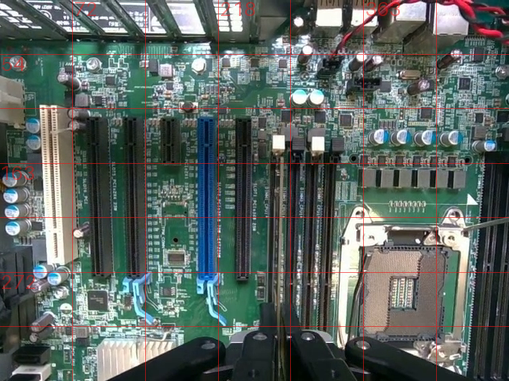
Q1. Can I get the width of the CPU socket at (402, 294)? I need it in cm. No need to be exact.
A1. 5

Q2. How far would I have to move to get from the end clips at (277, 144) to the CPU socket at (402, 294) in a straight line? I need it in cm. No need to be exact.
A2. 12

